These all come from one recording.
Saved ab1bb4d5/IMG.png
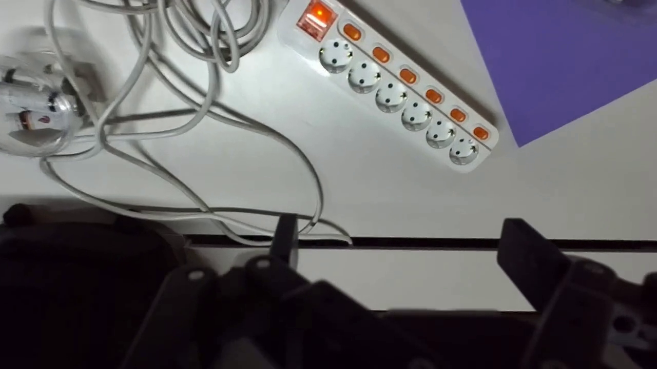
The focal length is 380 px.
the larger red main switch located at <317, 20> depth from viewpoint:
0.41 m
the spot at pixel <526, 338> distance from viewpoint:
0.09 m
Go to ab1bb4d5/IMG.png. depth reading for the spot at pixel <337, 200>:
0.58 m
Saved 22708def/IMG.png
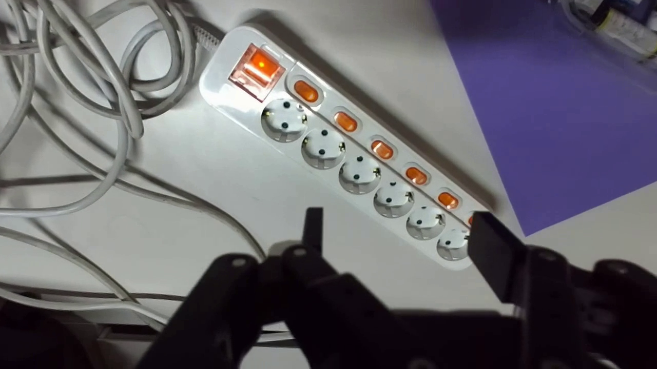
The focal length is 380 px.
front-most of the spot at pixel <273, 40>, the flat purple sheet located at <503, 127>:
the spot at pixel <273, 40>
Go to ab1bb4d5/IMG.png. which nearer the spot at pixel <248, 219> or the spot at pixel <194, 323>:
the spot at pixel <194, 323>
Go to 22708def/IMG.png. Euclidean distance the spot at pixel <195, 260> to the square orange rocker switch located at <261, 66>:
0.24 m
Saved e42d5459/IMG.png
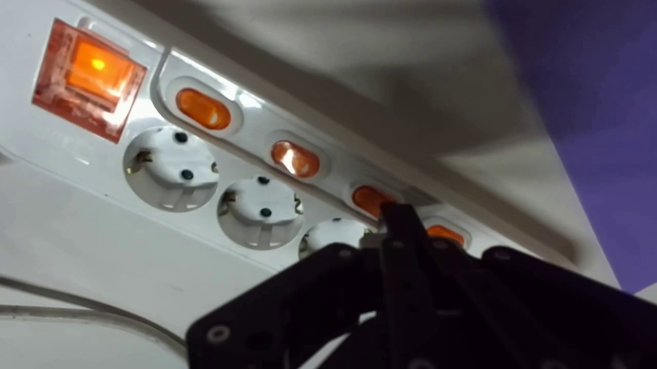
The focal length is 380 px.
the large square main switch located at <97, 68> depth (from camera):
0.14 m
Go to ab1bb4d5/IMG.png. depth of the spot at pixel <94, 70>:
0.47 m
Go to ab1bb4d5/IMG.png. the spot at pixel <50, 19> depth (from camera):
0.41 m
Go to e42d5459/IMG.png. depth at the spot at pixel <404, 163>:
0.19 m
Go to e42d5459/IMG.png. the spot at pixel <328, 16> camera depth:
0.17 m
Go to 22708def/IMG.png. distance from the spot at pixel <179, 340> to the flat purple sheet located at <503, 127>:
0.36 m
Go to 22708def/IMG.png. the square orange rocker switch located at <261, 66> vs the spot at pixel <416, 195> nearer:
the square orange rocker switch located at <261, 66>
